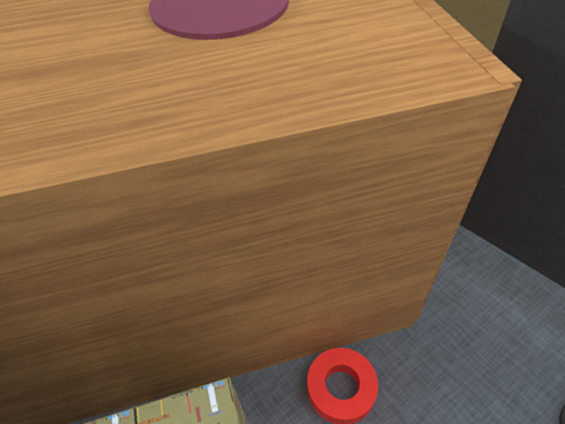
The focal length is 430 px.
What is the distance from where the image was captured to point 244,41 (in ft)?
0.885

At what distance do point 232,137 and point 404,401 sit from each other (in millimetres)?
317

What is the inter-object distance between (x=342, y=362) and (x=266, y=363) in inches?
2.89

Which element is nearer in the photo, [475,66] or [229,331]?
[475,66]

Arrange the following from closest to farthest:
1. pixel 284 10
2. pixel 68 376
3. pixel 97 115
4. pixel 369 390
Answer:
pixel 97 115, pixel 284 10, pixel 68 376, pixel 369 390

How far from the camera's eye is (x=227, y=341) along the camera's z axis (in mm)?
363

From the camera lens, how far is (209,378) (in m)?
0.412

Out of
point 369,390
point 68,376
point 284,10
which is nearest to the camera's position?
point 284,10

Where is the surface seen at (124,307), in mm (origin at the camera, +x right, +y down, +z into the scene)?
(-104, 63, 286)

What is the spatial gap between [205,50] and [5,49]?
0.131m

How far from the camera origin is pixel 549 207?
0.345 meters

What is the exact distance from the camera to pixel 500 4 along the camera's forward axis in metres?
2.256

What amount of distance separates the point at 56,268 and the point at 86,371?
0.454 feet

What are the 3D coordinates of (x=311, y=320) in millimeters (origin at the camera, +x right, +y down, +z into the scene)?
(25, 94, 375)

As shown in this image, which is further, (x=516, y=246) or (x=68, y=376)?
(x=516, y=246)

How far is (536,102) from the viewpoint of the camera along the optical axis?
30.4 cm

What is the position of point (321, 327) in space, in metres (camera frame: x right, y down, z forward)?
(0.036, 0.104, 0.392)

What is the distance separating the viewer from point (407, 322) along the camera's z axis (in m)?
0.439

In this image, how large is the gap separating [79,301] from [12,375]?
0.342 ft

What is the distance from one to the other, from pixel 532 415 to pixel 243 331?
27.3 centimetres

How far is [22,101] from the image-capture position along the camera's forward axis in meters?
0.240

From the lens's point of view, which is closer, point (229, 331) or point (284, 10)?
point (284, 10)

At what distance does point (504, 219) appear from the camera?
0.385 m
